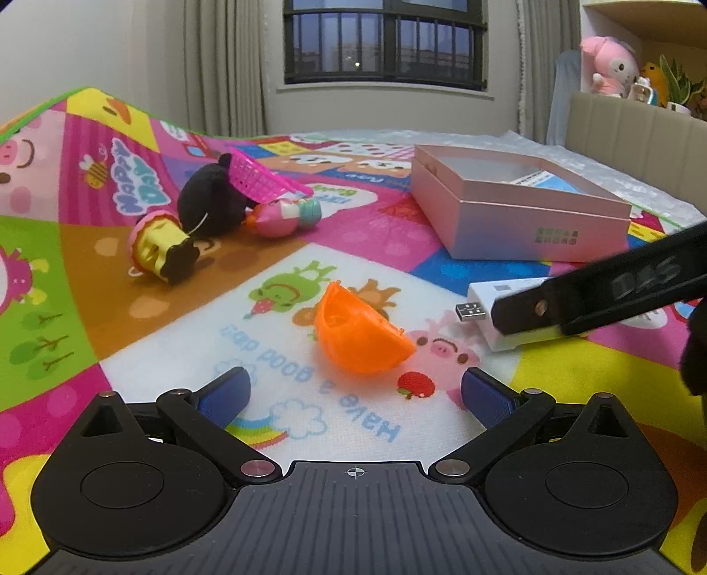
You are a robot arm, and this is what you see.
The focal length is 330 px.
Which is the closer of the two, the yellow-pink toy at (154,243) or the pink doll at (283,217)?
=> the yellow-pink toy
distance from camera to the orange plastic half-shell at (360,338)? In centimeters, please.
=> 12.9 cm
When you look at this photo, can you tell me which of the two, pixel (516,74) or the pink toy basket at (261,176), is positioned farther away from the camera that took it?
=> pixel (516,74)
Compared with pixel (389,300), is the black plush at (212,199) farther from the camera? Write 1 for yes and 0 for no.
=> 1
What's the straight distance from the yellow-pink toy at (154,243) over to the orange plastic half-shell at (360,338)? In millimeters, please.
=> 188 mm
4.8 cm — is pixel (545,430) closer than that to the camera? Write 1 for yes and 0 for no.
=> 0
